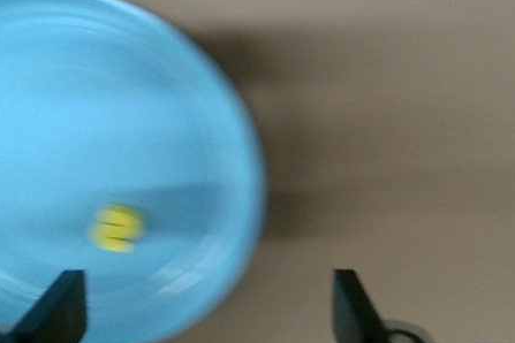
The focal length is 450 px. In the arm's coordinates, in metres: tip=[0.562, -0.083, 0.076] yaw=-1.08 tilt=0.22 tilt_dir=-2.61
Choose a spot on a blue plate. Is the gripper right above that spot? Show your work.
Blue plate: at (52, 131)
Where the gripper would land: (216, 191)
Error right in the picture: about -0.083 m
Error up in the picture: about 0.033 m
Picture right, in the arm's axes = (cos(yaw), sin(yaw)) = (cos(-1.08), sin(-1.08)) = (0.471, -0.882)
Picture up, in the arm's axes = (-sin(yaw), cos(yaw)) = (0.882, 0.471)
Move = error right * picture right + error up * picture up = -0.083 * (0.471, -0.882) + 0.033 * (0.882, 0.471) = (-0.010, 0.089) m
Goal = tip + move = (0.562, -0.083) + (-0.010, 0.089) = (0.552, 0.006) m
Length of the move = sqrt((-0.010)^2 + 0.089^2) = 0.090 m
Lined up (within 0.02 m)? 0.090 >= 0.02, so no
